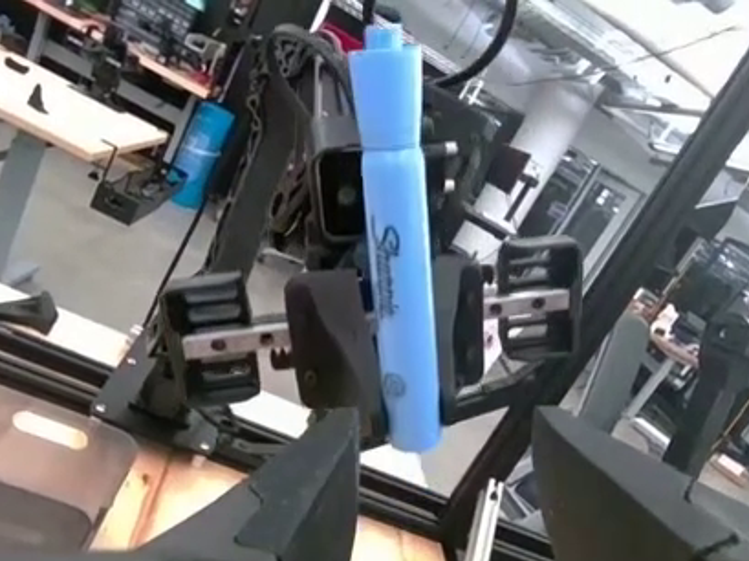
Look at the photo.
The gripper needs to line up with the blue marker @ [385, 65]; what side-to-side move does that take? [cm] left by 1.3 centimetres
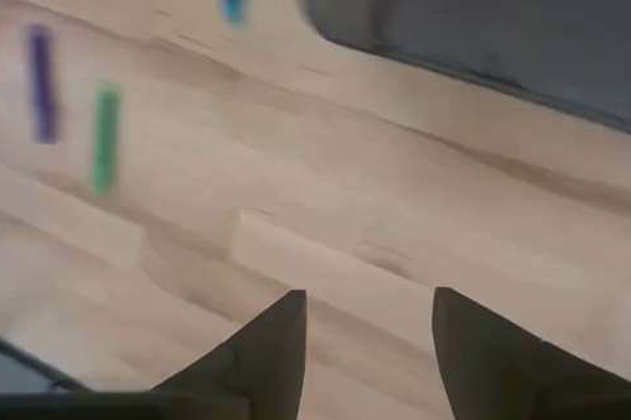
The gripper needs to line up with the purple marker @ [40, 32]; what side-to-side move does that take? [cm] left by 23.6 centimetres
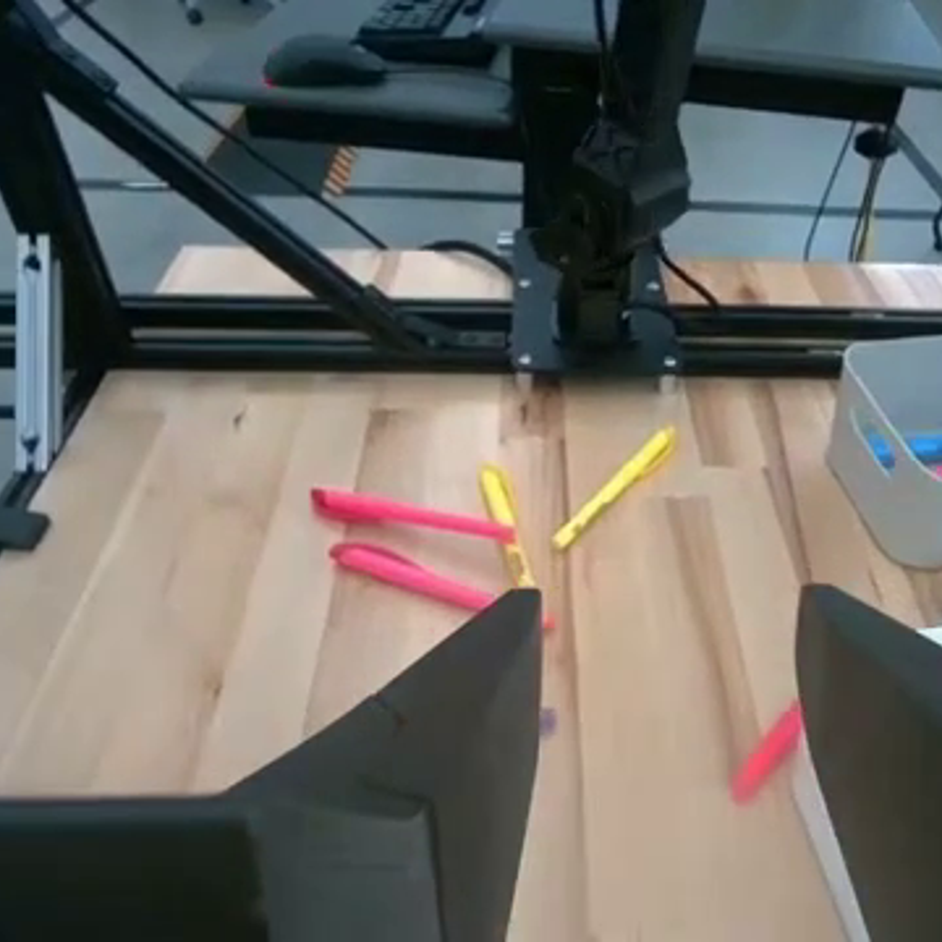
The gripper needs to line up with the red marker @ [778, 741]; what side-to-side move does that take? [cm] right by 8.3 centimetres
